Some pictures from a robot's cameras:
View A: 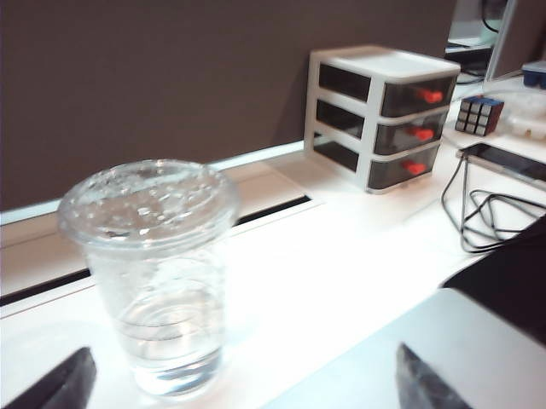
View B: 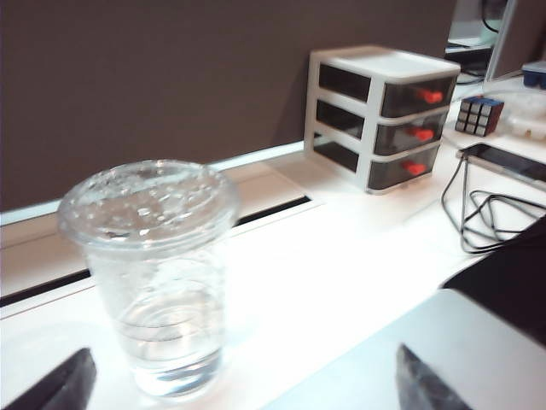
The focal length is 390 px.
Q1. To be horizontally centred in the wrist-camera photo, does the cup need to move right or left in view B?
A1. right

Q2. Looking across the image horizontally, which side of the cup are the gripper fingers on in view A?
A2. right

